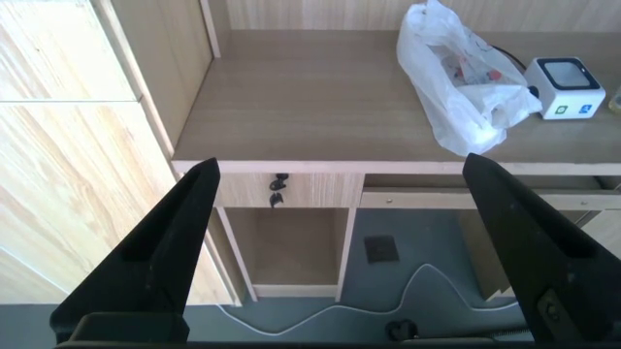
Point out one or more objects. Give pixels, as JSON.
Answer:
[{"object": "bag", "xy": [456, 79]}]

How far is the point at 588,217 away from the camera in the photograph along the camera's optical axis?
69.1 centimetres

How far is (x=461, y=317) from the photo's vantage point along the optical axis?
1.049 metres

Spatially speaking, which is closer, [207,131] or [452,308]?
[207,131]

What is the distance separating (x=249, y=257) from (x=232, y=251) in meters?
0.078

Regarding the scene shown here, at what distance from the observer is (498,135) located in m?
0.496

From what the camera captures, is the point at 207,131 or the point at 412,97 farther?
the point at 412,97

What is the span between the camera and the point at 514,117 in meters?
0.461

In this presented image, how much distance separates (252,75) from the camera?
671 millimetres

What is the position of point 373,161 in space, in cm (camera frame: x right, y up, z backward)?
(10.1, 3.9, -51.9)

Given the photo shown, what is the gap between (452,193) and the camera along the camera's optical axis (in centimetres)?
60.0

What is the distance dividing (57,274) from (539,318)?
103.4 cm

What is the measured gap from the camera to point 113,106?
1.407ft

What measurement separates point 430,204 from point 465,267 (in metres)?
0.666

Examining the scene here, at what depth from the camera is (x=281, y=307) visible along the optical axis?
1.055 m

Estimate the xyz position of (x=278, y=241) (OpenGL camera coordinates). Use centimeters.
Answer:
(-10.7, -18.8, -106.8)

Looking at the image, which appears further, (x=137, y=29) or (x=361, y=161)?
(x=361, y=161)

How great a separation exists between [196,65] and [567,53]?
85.4cm
